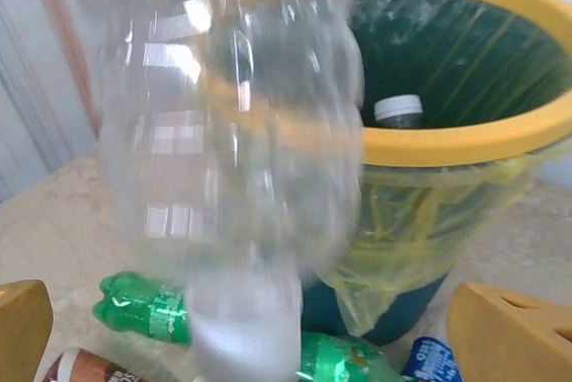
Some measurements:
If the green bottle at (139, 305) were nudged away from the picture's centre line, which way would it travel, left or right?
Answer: left
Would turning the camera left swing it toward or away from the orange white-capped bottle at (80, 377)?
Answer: toward
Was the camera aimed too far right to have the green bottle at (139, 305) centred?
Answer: yes
